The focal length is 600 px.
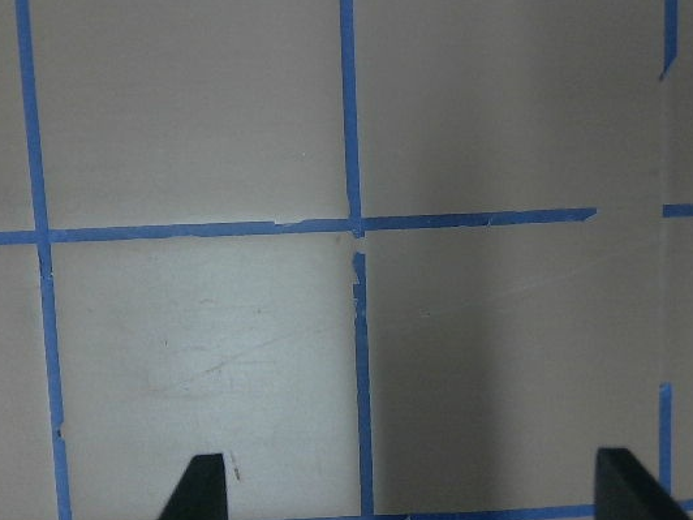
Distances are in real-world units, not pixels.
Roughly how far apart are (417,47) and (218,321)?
258 millimetres

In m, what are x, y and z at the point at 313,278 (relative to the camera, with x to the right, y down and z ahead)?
(-0.026, 0.014, 0.468)

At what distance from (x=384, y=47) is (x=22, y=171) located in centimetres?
28.8

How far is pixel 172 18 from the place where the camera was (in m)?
0.447

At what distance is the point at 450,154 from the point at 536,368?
0.181 m

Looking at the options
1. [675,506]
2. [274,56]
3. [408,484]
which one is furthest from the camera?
[408,484]

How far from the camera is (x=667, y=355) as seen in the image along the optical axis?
472mm

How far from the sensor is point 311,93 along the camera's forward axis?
0.452m

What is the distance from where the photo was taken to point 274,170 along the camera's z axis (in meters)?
0.459

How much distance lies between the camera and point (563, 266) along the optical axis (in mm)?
466

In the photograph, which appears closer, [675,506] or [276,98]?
[675,506]

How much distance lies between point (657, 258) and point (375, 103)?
9.80 inches

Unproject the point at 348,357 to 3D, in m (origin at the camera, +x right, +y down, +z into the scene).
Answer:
(0.002, 0.076, 0.475)

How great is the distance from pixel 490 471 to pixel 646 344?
0.159 metres

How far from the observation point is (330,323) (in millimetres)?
472

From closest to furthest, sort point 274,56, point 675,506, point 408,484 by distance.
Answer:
1. point 675,506
2. point 274,56
3. point 408,484

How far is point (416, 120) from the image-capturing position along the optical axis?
454 mm

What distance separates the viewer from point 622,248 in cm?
46.4

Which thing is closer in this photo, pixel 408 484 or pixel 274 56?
pixel 274 56

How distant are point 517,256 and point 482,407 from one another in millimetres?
123

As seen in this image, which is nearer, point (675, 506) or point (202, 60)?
point (675, 506)

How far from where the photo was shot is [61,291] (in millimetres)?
470

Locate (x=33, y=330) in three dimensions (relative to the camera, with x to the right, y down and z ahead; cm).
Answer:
(-24.2, 5.4, 47.4)
